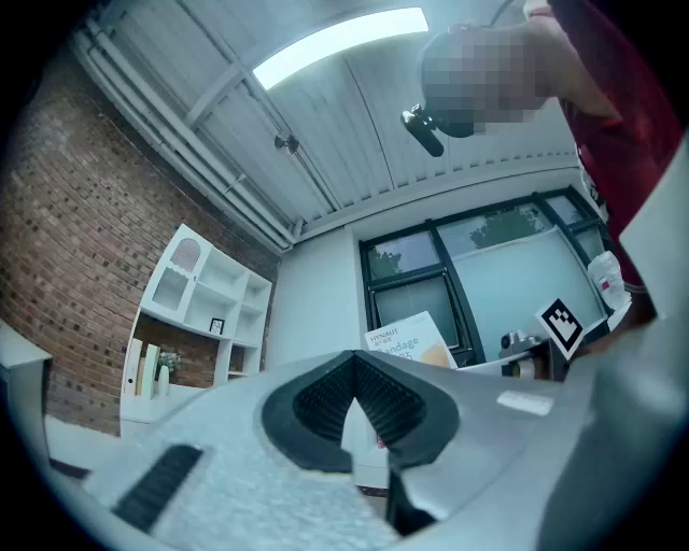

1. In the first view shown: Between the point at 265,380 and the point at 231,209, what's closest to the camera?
The point at 265,380.
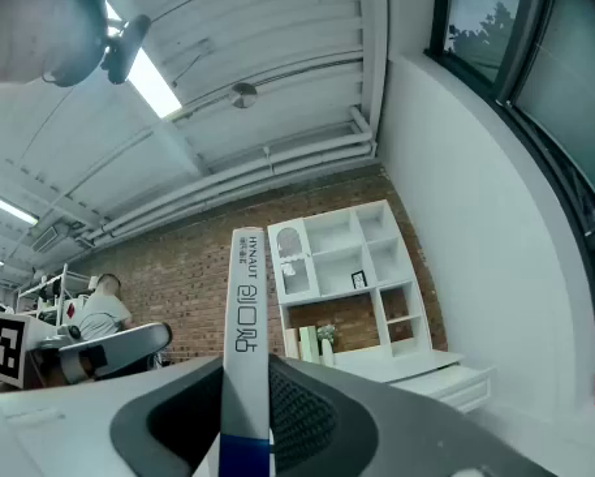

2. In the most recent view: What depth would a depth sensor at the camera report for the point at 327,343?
1.38 m.
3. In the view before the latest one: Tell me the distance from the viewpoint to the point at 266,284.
1.61 m.
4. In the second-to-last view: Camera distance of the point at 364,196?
1.94 m.
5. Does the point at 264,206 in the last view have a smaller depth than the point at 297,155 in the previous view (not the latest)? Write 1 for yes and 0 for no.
0
